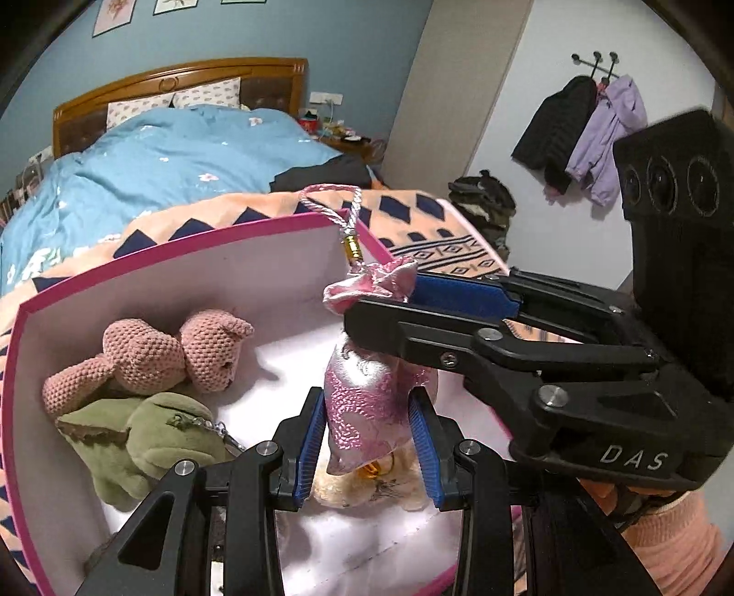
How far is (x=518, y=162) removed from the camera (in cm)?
121.6

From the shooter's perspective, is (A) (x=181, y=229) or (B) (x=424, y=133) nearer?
(A) (x=181, y=229)

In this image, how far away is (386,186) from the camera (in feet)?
7.190

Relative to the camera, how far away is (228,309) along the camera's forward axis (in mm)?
222

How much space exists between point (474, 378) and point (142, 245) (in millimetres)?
375

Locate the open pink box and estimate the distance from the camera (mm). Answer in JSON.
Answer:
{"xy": [256, 239], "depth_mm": 187}

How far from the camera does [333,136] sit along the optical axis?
1592 mm

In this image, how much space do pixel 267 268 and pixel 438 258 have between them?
25.6 centimetres

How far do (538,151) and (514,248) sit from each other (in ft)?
1.926

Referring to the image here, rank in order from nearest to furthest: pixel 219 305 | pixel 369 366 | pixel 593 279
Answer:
pixel 369 366 → pixel 219 305 → pixel 593 279

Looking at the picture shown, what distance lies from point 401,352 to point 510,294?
62 mm

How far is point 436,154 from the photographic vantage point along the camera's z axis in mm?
1668

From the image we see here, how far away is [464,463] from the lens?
2.74 inches

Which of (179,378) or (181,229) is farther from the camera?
(181,229)

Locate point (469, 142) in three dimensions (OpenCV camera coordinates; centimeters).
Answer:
(63.0, -113.5, 142.7)

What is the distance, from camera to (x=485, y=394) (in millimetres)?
67

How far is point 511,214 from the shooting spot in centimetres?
134.7

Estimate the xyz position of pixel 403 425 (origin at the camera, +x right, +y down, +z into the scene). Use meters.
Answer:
(0.014, 0.041, 0.110)

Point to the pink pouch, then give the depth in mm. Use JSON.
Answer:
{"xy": [367, 412], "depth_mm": 102}
